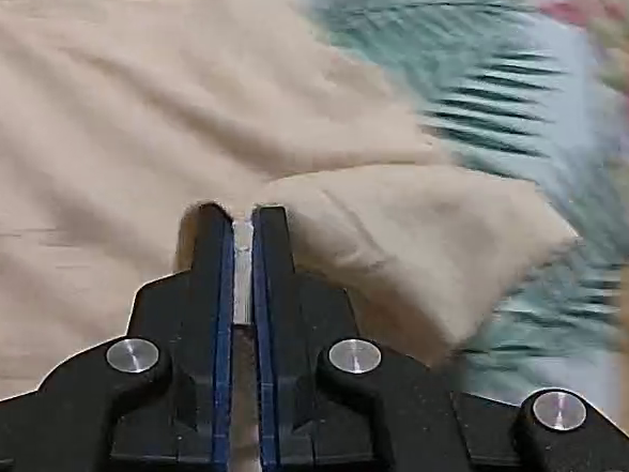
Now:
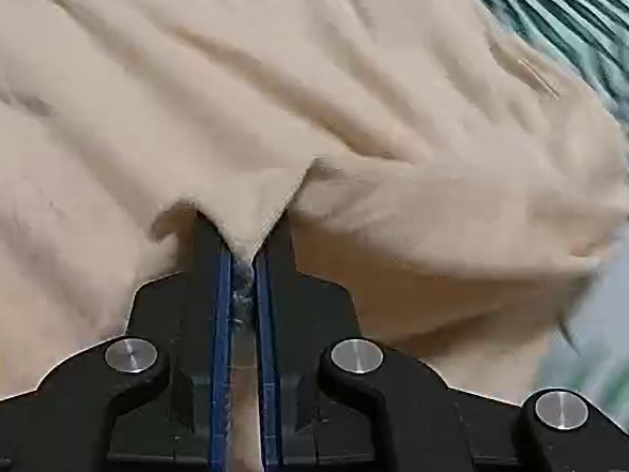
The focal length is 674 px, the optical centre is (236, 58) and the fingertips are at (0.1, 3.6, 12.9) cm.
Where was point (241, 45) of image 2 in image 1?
[123, 60]
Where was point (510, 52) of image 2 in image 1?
[334, 72]
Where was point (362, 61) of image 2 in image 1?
[219, 72]
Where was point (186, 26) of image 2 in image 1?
[84, 51]
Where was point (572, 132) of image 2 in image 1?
[396, 144]
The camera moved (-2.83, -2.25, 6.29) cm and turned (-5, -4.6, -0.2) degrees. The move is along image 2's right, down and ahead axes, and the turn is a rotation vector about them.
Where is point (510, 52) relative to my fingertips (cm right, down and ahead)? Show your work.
In image 1: (334, 72)
Lens distortion: too large to triangulate
Depth by eye: about 25.2 cm
Right of the camera: about 10.9 cm
Down from the camera: about -0.2 cm
Offset = (right, down, depth) - fingertips = (10.9, -0.2, 25.2) - (0.1, 3.6, 12.9) = (10.8, -3.8, 12.3) cm
Between the fingers? no
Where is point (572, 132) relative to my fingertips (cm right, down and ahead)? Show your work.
In image 1: (396, 144)
Lens distortion: too large to triangulate
Depth by eye: about 22.3 cm
Right of the camera: about 12.3 cm
Down from the camera: about 2.7 cm
Offset = (right, down, depth) - fingertips = (12.3, 2.7, 22.3) - (0.1, 3.6, 12.9) = (12.2, -0.9, 9.4) cm
Between the fingers? no
